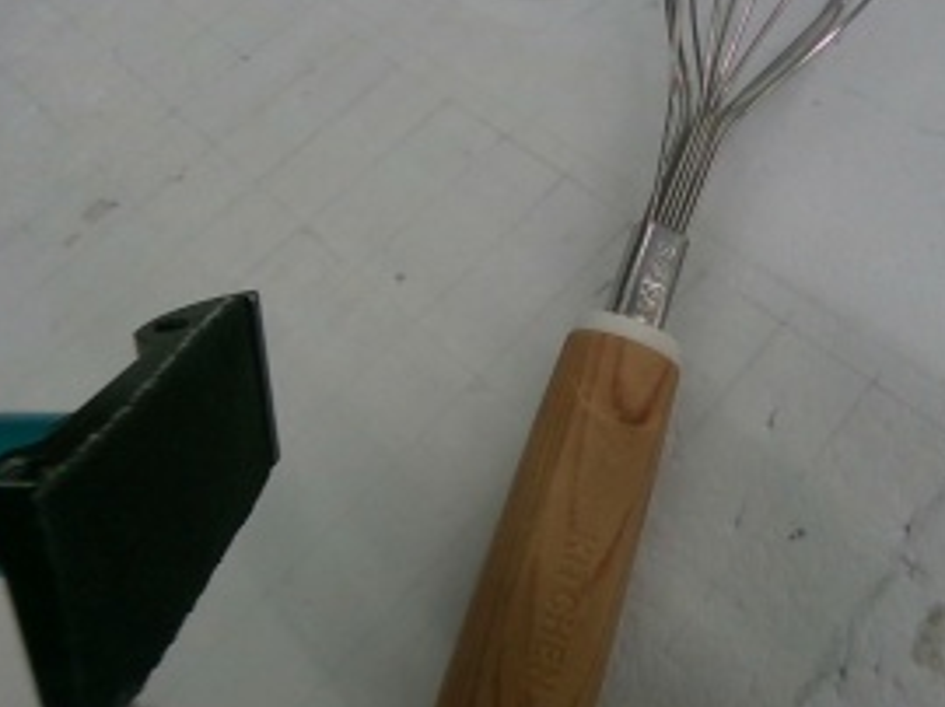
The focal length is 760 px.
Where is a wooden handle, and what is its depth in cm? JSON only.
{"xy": [533, 645], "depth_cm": 10.9}
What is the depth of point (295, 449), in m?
0.15
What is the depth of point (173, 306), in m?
0.17
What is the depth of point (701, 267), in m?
0.16
